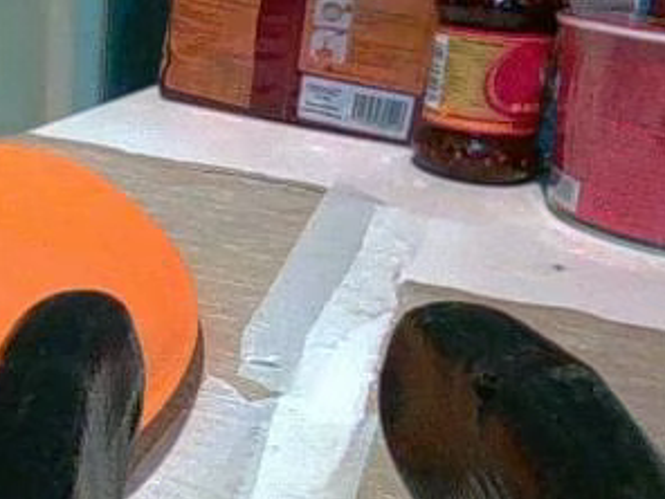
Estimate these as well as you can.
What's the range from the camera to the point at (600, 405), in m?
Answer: 0.077 metres.
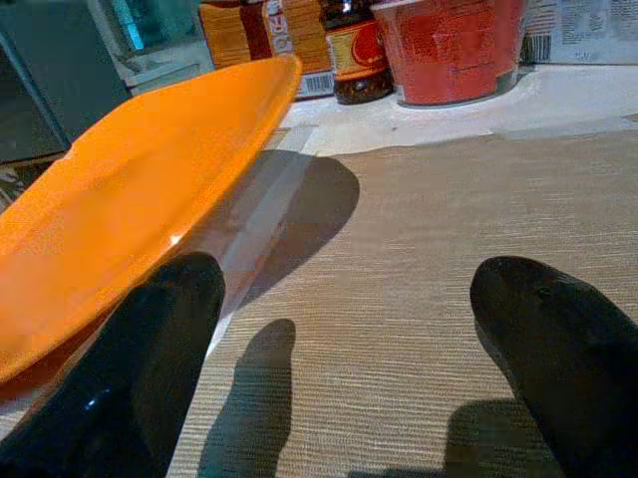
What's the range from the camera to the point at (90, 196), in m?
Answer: 0.263 metres.
